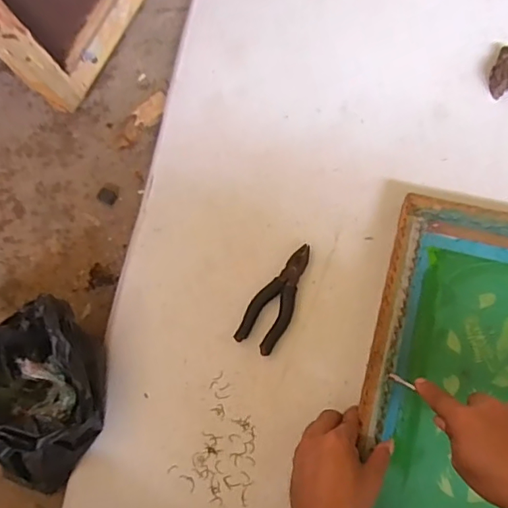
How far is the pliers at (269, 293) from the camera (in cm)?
61.4
